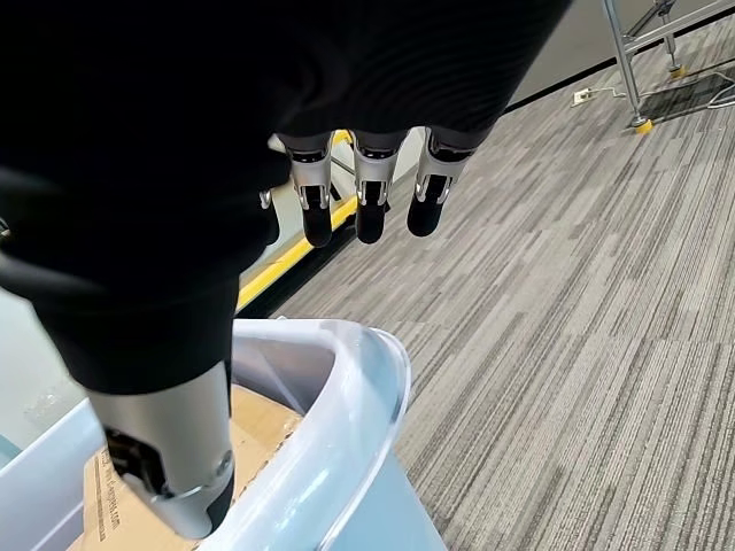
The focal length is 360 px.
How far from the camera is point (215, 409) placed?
0.235 feet

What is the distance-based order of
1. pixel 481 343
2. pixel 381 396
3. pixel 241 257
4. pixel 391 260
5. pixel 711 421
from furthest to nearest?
pixel 391 260
pixel 481 343
pixel 711 421
pixel 381 396
pixel 241 257

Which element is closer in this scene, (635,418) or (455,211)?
(635,418)

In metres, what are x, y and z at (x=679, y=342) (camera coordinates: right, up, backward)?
(0.538, -0.077, -0.597)

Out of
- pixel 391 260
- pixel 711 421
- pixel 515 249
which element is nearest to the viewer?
pixel 711 421

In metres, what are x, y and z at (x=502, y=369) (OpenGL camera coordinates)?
(0.304, -0.148, -0.732)

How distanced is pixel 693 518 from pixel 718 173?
2.744 feet

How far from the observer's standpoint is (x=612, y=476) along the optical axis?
498 millimetres

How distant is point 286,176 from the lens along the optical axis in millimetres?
63

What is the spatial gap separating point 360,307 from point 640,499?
913 millimetres

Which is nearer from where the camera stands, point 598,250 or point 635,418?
point 635,418

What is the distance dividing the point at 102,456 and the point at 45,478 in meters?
0.109

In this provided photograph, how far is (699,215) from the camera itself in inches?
31.09

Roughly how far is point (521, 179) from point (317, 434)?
5.023 feet

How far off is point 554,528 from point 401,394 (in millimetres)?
512

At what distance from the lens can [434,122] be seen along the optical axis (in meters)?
0.078

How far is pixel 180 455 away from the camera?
0.230 ft

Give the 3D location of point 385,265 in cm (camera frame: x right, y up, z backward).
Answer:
(13.9, 12.0, -146.0)

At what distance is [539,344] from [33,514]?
2.581ft

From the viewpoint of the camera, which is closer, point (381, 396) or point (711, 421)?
point (381, 396)

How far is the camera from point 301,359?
0.202 metres

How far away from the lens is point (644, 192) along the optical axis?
0.935 m

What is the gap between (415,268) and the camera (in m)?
1.288
